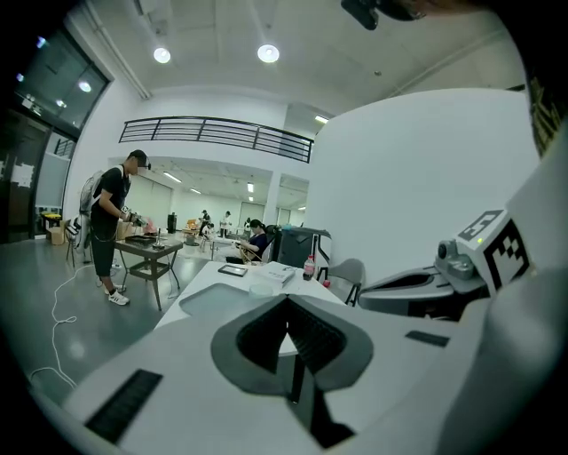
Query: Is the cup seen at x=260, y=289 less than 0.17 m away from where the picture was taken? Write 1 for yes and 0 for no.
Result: 0
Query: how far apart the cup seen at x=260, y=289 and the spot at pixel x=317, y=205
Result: 2.55 m
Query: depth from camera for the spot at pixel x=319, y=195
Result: 2.68 m
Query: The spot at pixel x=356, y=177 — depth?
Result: 1.70 m
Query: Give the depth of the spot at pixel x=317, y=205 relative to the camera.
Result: 2.75 m
